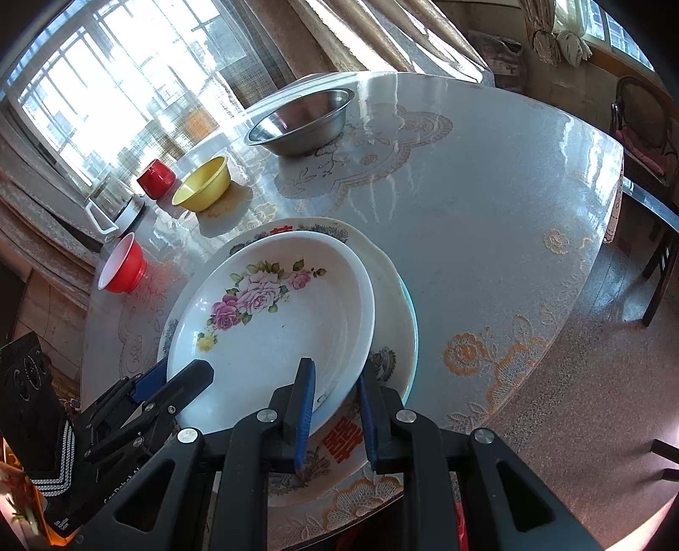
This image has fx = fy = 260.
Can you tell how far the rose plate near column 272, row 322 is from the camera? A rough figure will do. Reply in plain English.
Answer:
About 7 in.
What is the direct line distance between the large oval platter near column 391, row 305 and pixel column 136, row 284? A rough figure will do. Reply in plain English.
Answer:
approx 16 in
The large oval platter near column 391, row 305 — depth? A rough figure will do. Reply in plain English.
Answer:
Around 5 in.
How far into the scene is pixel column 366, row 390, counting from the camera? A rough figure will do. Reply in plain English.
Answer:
That's 4 in.
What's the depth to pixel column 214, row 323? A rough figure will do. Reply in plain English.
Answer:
Roughly 7 in.
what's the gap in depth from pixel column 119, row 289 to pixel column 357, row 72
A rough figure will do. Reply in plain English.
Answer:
8 in.
